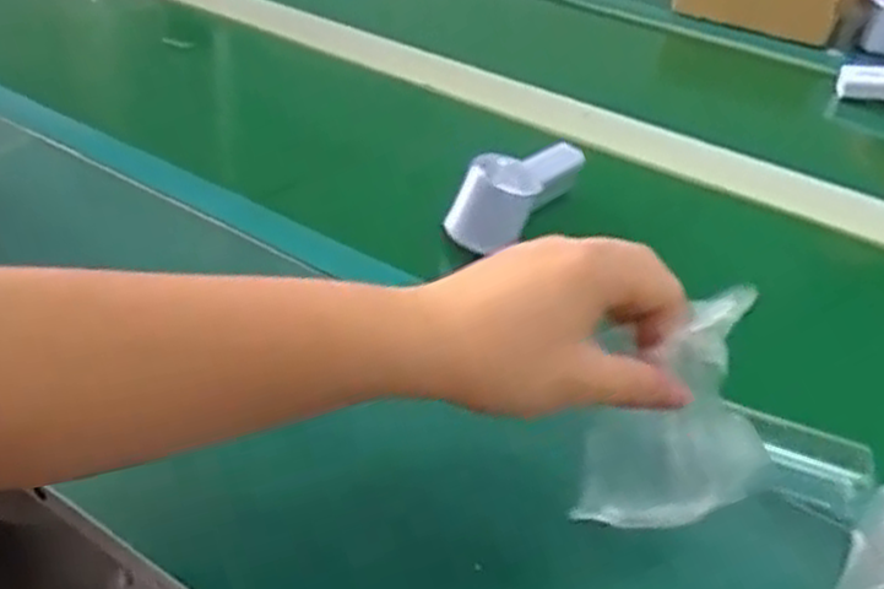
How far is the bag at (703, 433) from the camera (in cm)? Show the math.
Edge pixels: (695, 300), (695, 522)
Actual span ≈ 10.8 cm
Span in the image = 522 - 300 = 222 px
Focal length ≈ 920 px
Depth = focal length * actual span / span in the image = 920 * 10.8 / 222 = 44.8 cm
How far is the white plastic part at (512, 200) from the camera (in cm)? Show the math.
Edge pixels: (566, 142), (461, 248)
Actual span ≈ 11.7 cm
Span in the image = sqrt((566 - 461)^2 + (248 - 142)^2) = 149 px
Depth = focal length * actual span / span in the image = 920 * 11.7 / 149 = 72.2 cm
